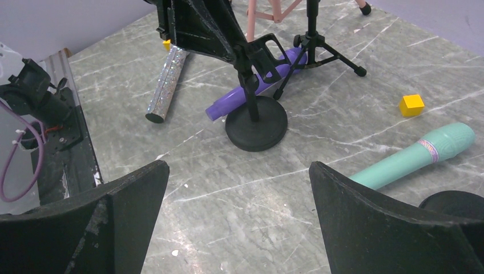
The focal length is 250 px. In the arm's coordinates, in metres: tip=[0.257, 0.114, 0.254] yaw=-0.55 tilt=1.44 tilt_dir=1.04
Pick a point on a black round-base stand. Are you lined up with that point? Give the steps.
Black round-base stand: at (254, 136)
Where the gripper would land if lowered vertically: (276, 240)
Offset right in the picture ≈ -0.026 m
Offset up in the picture ≈ 0.168 m
Picture right, in the arm's axes = (cos(yaw), sin(yaw)) = (cos(-0.55), sin(-0.55)) = (0.853, -0.523)
Picture up, in the arm's axes = (-sin(yaw), cos(yaw)) = (0.523, 0.853)
Move = offset right × picture right + offset up × picture up = -0.026 × (0.853, -0.523) + 0.168 × (0.523, 0.853) = (0.066, 0.157) m
Goal = tip + move = (0.257, 0.114) + (0.066, 0.157) = (0.323, 0.271) m
Length of the move = √(0.066² + 0.157²) = 0.170 m
Lined up (within 0.02 m)? 0.170 ≥ 0.02, so no
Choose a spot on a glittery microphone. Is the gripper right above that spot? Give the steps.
Glittery microphone: at (160, 102)
Where the gripper would land if lowered vertically: (276, 240)
Offset right in the picture ≈ -0.215 m
Offset up in the picture ≈ 0.262 m
Picture right, in the arm's axes = (cos(yaw), sin(yaw)) = (cos(-0.55), sin(-0.55)) = (0.853, -0.523)
Picture up, in the arm's axes = (-sin(yaw), cos(yaw)) = (0.523, 0.853)
Move = offset right × picture right + offset up × picture up = -0.215 × (0.853, -0.523) + 0.262 × (0.523, 0.853) = (-0.046, 0.336) m
Goal = tip + move = (0.257, 0.114) + (-0.046, 0.336) = (0.211, 0.450) m
Length of the move = √((-0.046)² + 0.336²) = 0.339 m
Lined up (within 0.02 m)? 0.339 ≥ 0.02, so no
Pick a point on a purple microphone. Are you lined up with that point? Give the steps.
Purple microphone: at (232, 100)
Where the gripper would land if lowered vertically: (276, 240)
Offset right in the picture ≈ -0.058 m
Offset up in the picture ≈ 0.227 m
Picture right, in the arm's axes = (cos(yaw), sin(yaw)) = (cos(-0.55), sin(-0.55)) = (0.853, -0.523)
Picture up, in the arm's axes = (-sin(yaw), cos(yaw)) = (0.523, 0.853)
Move = offset right × picture right + offset up × picture up = -0.058 × (0.853, -0.523) + 0.227 × (0.523, 0.853) = (0.069, 0.224) m
Goal = tip + move = (0.257, 0.114) + (0.069, 0.224) = (0.326, 0.338) m
Length of the move = √(0.069² + 0.224²) = 0.234 m
Lined up (within 0.02 m)? 0.234 ≥ 0.02, so no
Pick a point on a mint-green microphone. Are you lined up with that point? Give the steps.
Mint-green microphone: at (451, 139)
Where the gripper would land if lowered vertically: (276, 240)
Offset right in the picture ≈ 0.254 m
Offset up in the picture ≈ 0.114 m
Picture right, in the arm's axes = (cos(yaw), sin(yaw)) = (cos(-0.55), sin(-0.55)) = (0.853, -0.523)
Picture up, in the arm's axes = (-sin(yaw), cos(yaw)) = (0.523, 0.853)
Move = offset right × picture right + offset up × picture up = 0.254 × (0.853, -0.523) + 0.114 × (0.523, 0.853) = (0.276, -0.036) m
Goal = tip + move = (0.257, 0.114) + (0.276, -0.036) = (0.533, 0.078) m
Length of the move = √(0.276² + (-0.036)²) = 0.278 m
Lined up (within 0.02 m)? 0.278 ≥ 0.02, so no
